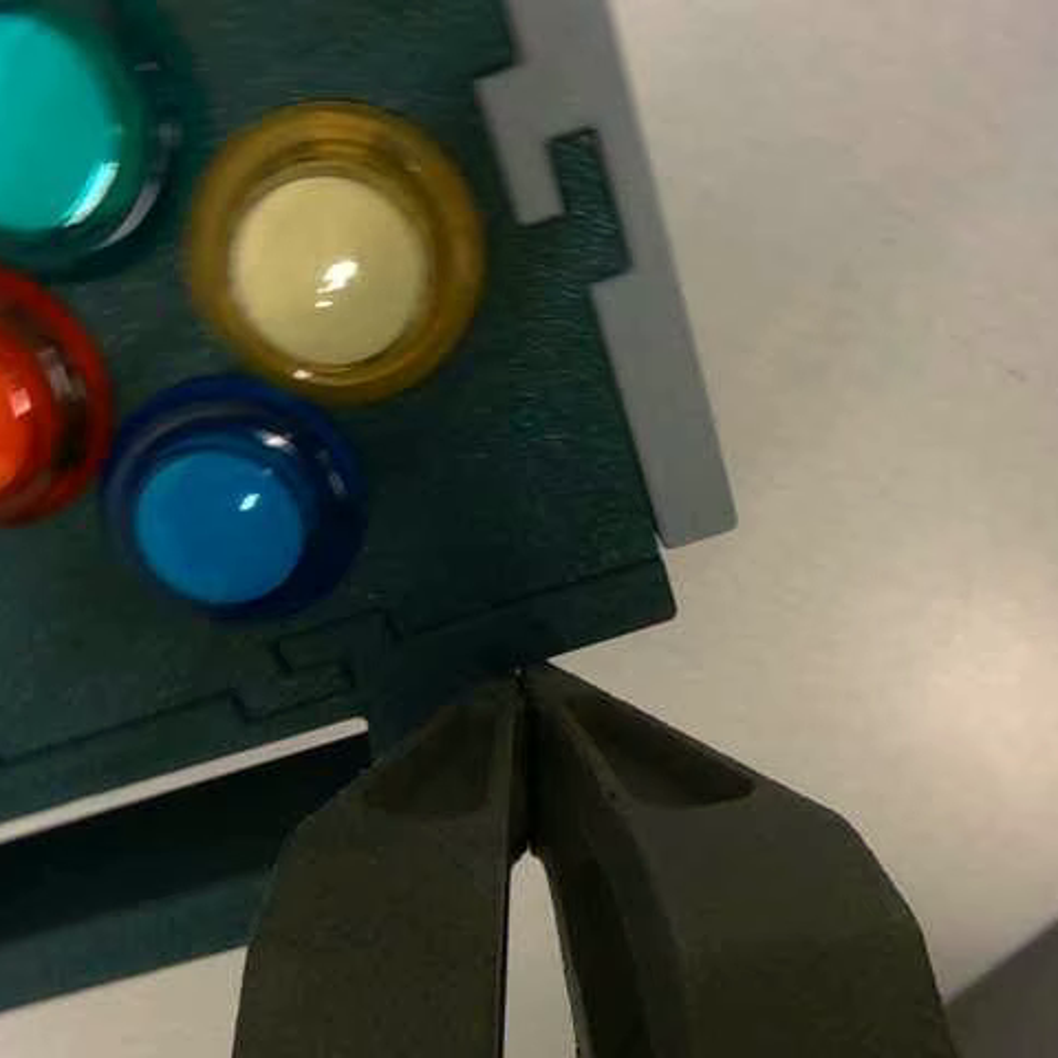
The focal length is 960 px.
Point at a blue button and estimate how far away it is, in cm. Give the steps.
Pixel: (219, 523)
Opposite edges: (135, 527), (305, 527)
Size in pixels = 305 - 135 = 170 px
Actual size ~ 1.8 cm
Distance from the camera = focal length * actual size / size in pixels = 960 * 1.8 / 170 = 10.2 cm
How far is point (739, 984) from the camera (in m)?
0.069
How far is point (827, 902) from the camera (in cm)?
7.2
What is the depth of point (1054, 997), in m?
0.448
